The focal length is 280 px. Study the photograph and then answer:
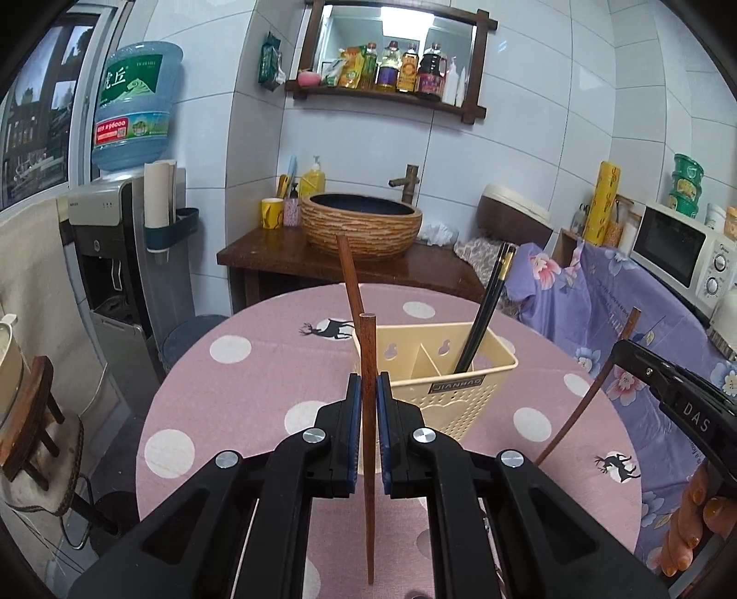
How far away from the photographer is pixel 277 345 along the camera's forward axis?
1.437ft

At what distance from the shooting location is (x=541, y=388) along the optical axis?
42.1cm

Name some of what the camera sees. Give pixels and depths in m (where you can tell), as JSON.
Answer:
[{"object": "woven basin", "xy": [361, 224], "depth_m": 0.702}, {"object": "microwave", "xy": [677, 249]}, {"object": "wooden counter", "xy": [286, 254], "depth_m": 0.771}, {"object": "cream plastic utensil holder", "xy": [461, 392], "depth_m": 0.222}, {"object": "brown chopstick", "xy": [367, 341], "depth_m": 0.113}, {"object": "pink dotted table", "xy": [257, 368], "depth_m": 0.385}]

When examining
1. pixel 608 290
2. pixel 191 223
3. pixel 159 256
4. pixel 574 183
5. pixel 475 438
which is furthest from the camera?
pixel 574 183

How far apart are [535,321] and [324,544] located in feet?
2.384

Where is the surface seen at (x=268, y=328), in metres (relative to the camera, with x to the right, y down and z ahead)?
(-0.177, 0.034, 0.473)

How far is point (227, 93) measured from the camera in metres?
0.546

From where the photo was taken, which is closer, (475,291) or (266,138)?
(475,291)

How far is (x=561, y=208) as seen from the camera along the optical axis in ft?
3.287

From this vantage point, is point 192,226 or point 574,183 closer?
point 192,226

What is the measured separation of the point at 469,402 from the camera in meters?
0.237

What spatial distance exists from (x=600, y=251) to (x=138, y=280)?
1.514 metres

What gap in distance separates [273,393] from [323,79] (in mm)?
1034

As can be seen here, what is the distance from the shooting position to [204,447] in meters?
0.258

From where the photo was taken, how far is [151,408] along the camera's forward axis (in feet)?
0.910

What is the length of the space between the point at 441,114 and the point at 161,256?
1.074 metres

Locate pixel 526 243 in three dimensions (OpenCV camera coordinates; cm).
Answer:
(50.4, -21.1, 79.0)

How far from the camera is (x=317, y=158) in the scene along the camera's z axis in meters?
0.959
